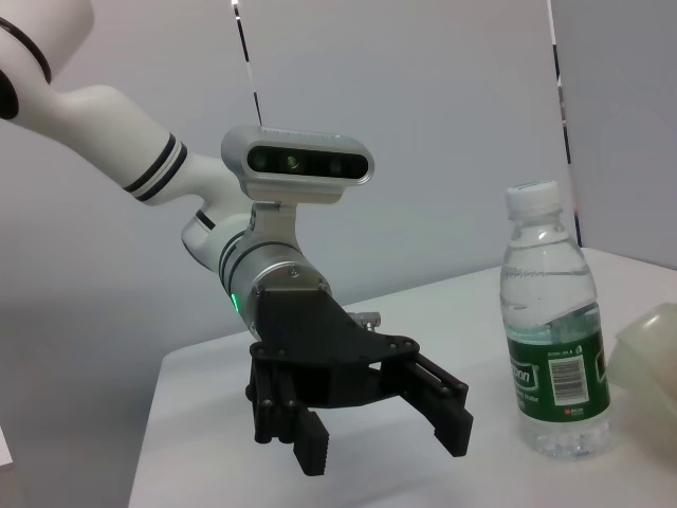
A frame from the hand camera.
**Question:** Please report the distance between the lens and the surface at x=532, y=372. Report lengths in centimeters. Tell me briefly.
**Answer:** From where the picture was taken, the surface at x=532, y=372 is about 40.9 centimeters away.

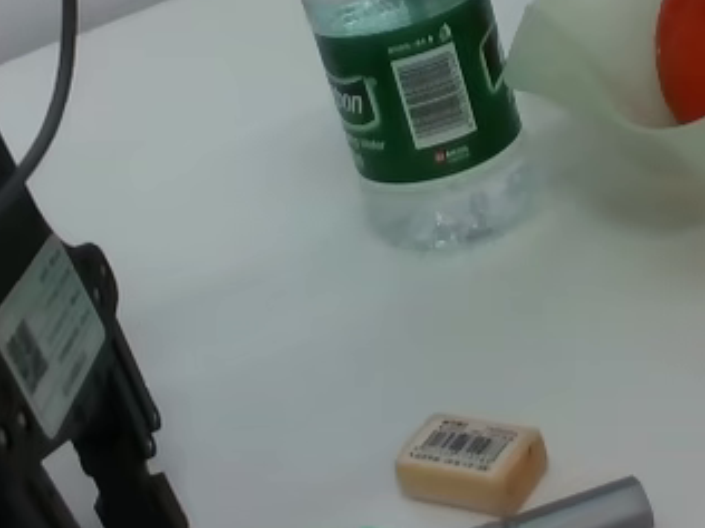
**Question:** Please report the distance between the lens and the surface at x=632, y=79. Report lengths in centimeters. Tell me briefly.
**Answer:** From where the picture was taken, the surface at x=632, y=79 is about 48.9 centimeters away.

